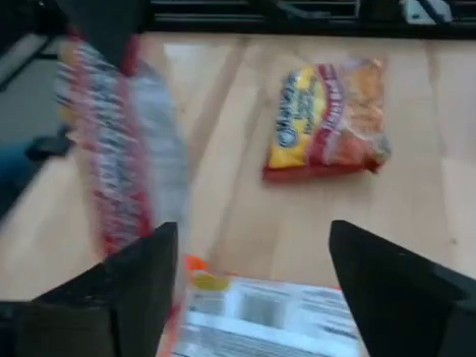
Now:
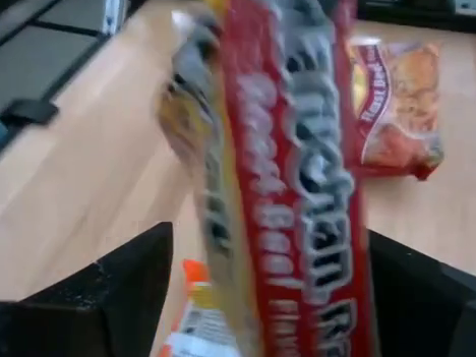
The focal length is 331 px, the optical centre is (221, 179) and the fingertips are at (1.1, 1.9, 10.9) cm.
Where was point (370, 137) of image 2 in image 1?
[331, 142]
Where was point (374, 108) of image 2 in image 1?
[332, 117]
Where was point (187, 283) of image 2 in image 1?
[189, 272]
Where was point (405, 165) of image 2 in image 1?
[359, 163]
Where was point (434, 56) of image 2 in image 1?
[379, 70]
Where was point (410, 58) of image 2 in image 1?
[359, 73]
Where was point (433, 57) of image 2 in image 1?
[379, 70]
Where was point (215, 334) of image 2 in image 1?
[211, 308]
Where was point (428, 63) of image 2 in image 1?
[375, 76]
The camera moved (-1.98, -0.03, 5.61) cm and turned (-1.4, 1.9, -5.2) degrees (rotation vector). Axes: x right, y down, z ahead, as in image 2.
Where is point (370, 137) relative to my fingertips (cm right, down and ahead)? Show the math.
Same point in image 1: (331, 142)
Lens distortion: small
Without the rotation = (331, 142) rotated by (1.4, -1.9, 5.2) degrees = (322, 144)
Shift in x = 322 - 370 = -48 px
Pixels from centre = 322 - 221 = 101 px
Depth = (focal length * move right - pixels from centre * move ahead) / shift = (331 * (-1.98) - 101 * 5.61) / (-48) = (-655.38 - 566.61) / (-48) = -1221.99 / (-48) = 25.5 cm
Right of the camera = (x - centre x) * depth / focal length = (370 - 221) * 25.5 / 331 = 11.5 cm
Down from the camera = (y - centre y) * depth / focal length = (137 - 179) * 25.5 / 331 = -3.2 cm
From the fingertips = (right, down, depth) - fingertips = (11.5, -3.2, 25.5) - (1.1, 1.9, 10.9) = (10.4, -5.1, 14.6) cm
Would the fingertips close on that exact spot? no
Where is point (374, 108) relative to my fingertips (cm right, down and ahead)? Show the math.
Same point in image 1: (332, 117)
Lens distortion: small
Without the rotation = (332, 117) rotated by (1.4, -1.9, 5.2) degrees = (326, 119)
Shift in x = 326 - 374 = -48 px
Pixels from centre = 326 - 221 = 105 px
Depth = (focal length * move right - pixels from centre * move ahead) / shift = (331 * (-1.98) - 105 * 5.61) / (-48) = (-655.38 - 589.05) / (-48) = -1244.43 / (-48) = 25.9 cm
Right of the camera = (x - centre x) * depth / focal length = (374 - 221) * 25.9 / 331 = 12.0 cm
Down from the camera = (y - centre y) * depth / focal length = (108 - 179) * 25.9 / 331 = -5.6 cm
From the fingertips = (right, down, depth) - fingertips = (12.0, -5.6, 25.9) - (1.1, 1.9, 10.9) = (10.9, -7.5, 15.0) cm
Would the fingertips close on that exact spot? no
